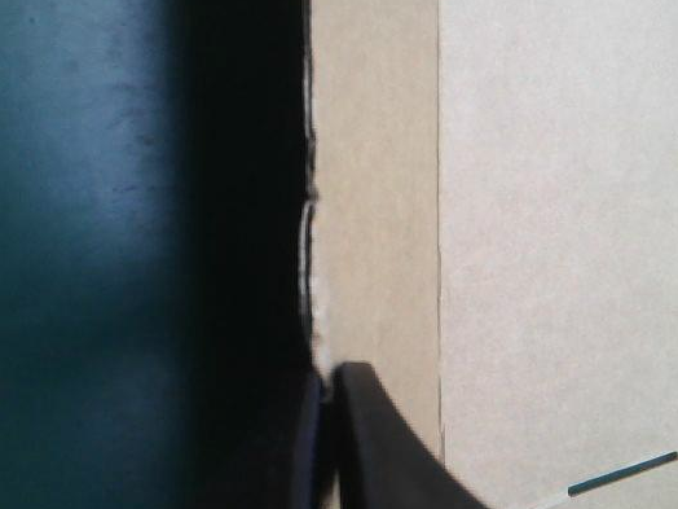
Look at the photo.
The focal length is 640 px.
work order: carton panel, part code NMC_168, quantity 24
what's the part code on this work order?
it's NMC_168
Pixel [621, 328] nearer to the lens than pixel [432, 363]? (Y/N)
N
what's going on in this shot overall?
it's a close view of a piece of cardboard, maybe part of a box, with a fold line running down it and a ragged edge. to the left there's a scuffed teal surface fading into deep shadow. the dark tips of what looks like the gripper poke in from the bottom.
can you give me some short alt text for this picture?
a close-up of brown cardboard with a rough edge next to a dark teal surface, with dark gripper tips at the bottom.
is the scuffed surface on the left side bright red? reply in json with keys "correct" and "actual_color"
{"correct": false, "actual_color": "dark teal"}
